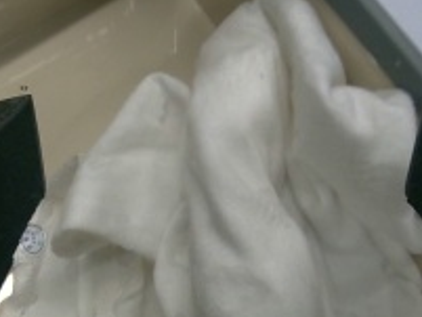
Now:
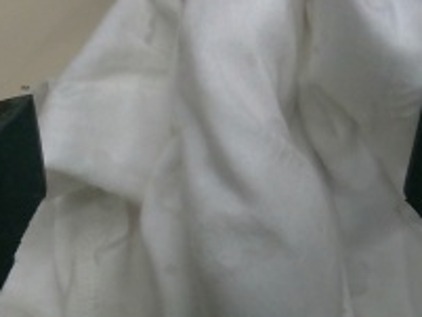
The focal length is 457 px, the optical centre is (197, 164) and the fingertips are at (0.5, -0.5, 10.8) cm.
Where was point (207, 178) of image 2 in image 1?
[209, 237]
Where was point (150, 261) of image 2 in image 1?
[162, 310]
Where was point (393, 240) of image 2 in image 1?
[380, 294]
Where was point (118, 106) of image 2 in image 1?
[136, 176]
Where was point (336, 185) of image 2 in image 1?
[326, 245]
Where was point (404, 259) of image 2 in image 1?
[391, 312]
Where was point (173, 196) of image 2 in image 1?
[182, 253]
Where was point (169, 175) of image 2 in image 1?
[178, 235]
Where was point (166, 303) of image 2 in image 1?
out of view
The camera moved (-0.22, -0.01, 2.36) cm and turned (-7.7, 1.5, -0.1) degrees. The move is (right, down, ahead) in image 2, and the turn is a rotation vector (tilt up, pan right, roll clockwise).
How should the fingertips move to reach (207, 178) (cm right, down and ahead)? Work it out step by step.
Match in image 1: (209, 237)
Lens distortion: small
Corrected for the turn = (209, 237) rotated by (7.7, -1.5, 0.1) degrees = (197, 175)
Disparity in x = 197 - 207 = -10 px
Pixels from centre = 197 - 197 = 0 px
Depth = (focal length * move right - pixels from centre * move ahead) / disparity = (457 * (-0.22) - 0 * 2.36) / (-10) = (-100.54 - 0) / (-10) = -100.54 / (-10) = 10.1 cm
Right of the camera = (x - centre x) * depth / focal length = (207 - 197) * 10.1 / 457 = 0.2 cm
Down from the camera = (y - centre y) * depth / focal length = (178 - 164) * 10.1 / 457 = 0.3 cm
From the fingertips = (right, down, depth) - fingertips = (0.2, 0.3, 10.1) - (0.5, -0.5, 10.8) = (-0.3, 0.8, -0.7) cm
Between the fingers? yes
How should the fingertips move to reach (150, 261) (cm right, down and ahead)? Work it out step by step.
Match in image 1: (162, 310)
Lens distortion: small
Corrected for the turn = (162, 310) rotated by (7.7, -1.5, 0.1) degrees = (151, 245)
Disparity in y = 245 - 261 = -16 px
Pixels from centre = 245 - 164 = 81 px
Depth = (focal length * move down - pixels from centre * move ahead) / disparity = (457 * (-0.01) - 81 * 2.36) / (-16) = (-4.57 - 191.16) / (-16) = -195.73 / (-16) = 12.2 cm
Right of the camera = (x - centre x) * depth / focal length = (150 - 197) * 12.2 / 457 = -1.3 cm
Down from the camera = (y - centre y) * depth / focal length = (261 - 164) * 12.2 / 457 = 2.6 cm
From the fingertips = (right, down, depth) - fingertips = (-1.3, 2.6, 12.2) - (0.5, -0.5, 10.8) = (-1.8, 3.1, 1.4) cm
Between the fingers? no
